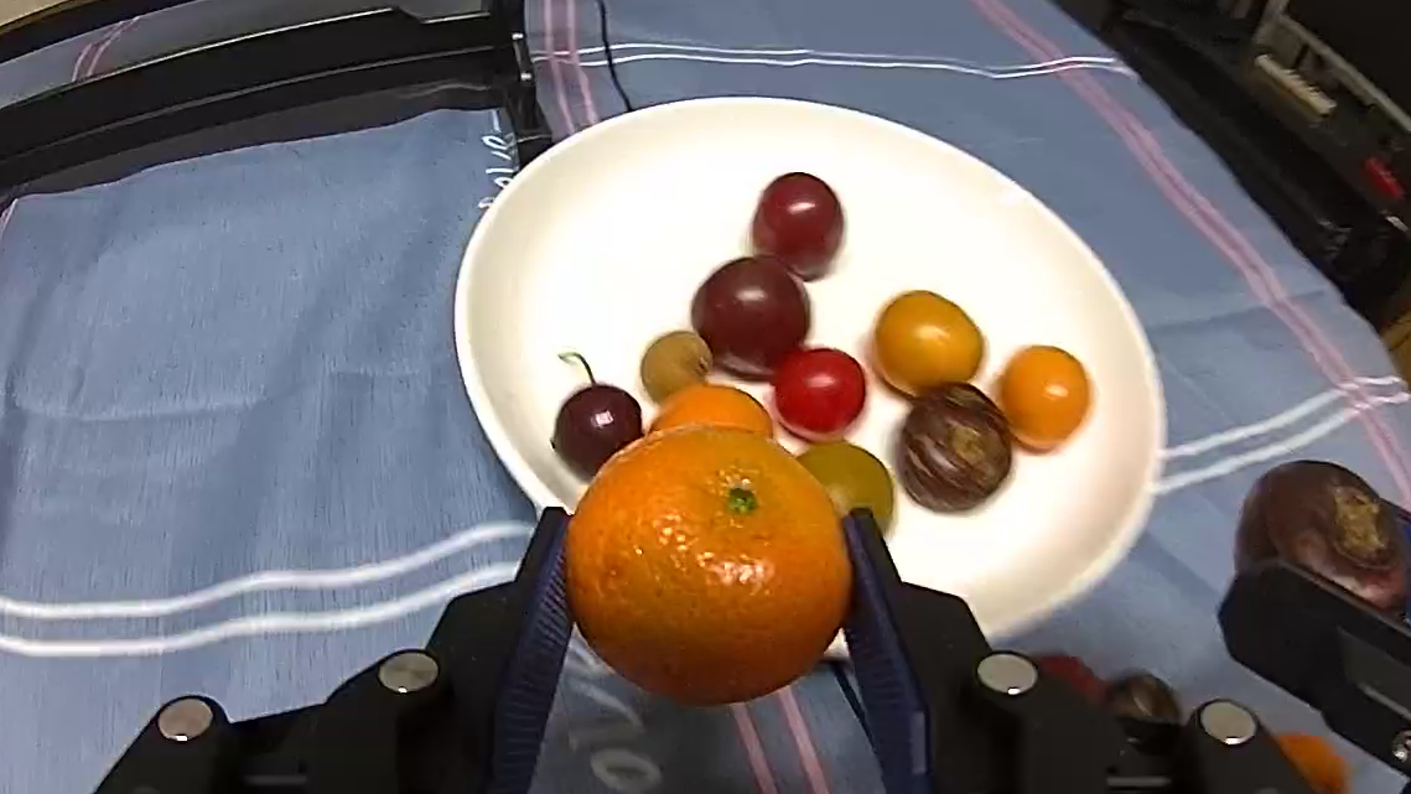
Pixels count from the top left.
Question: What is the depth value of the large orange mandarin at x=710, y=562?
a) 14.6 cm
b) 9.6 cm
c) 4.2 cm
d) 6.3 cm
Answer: b

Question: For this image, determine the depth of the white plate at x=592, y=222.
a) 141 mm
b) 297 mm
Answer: b

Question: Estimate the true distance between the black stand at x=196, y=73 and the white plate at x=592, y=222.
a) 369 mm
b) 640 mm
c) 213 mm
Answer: c

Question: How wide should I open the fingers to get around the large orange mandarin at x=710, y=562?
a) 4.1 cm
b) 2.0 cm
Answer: a

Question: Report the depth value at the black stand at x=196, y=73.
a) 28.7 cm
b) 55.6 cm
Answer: a

